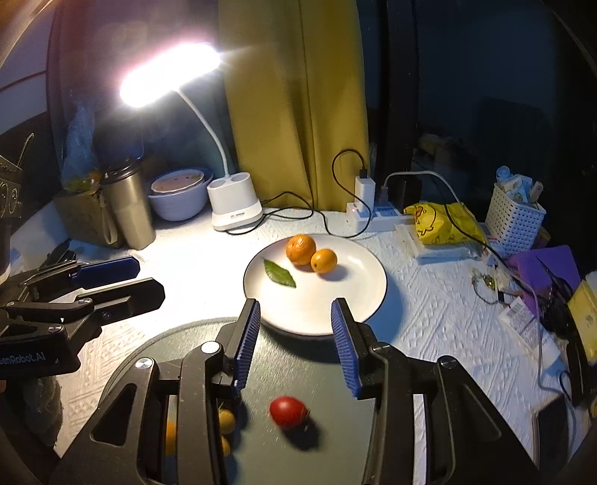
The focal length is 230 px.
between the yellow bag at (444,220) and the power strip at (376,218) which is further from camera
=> the power strip
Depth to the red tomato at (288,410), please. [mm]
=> approximately 147 millimeters
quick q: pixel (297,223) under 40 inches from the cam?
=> yes
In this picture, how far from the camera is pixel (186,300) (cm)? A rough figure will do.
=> approximately 28 centimeters
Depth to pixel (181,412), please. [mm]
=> approximately 45 millimeters
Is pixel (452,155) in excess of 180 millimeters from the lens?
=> yes
